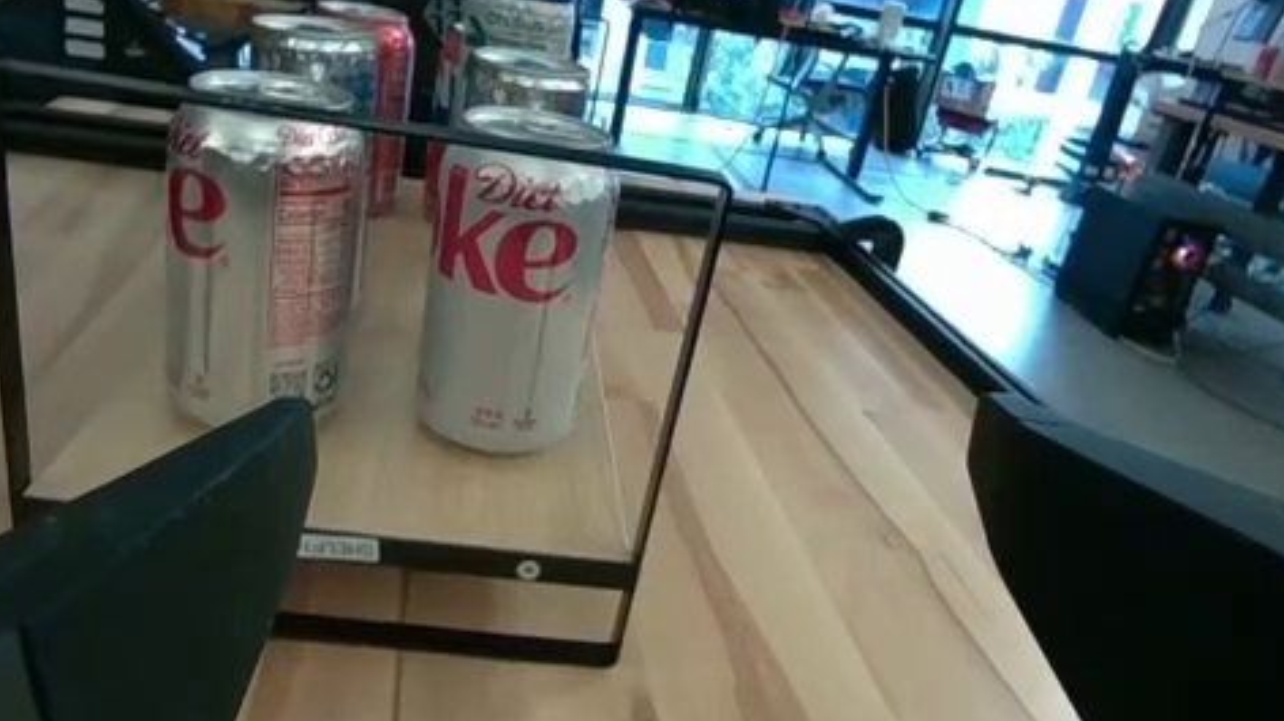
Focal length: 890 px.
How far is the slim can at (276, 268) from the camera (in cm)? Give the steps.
True size ≈ 6.3 cm
Opposite edges: (167, 262), (357, 273)
Apparent size = √((357 - 167)² + (273 - 262)²) = 190 px
Depth = focal length · true size / apparent size = 890 · 6.3 / 190 = 29.5 cm
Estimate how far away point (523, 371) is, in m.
0.327
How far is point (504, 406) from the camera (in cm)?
33.2
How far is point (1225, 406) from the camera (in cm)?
333.6
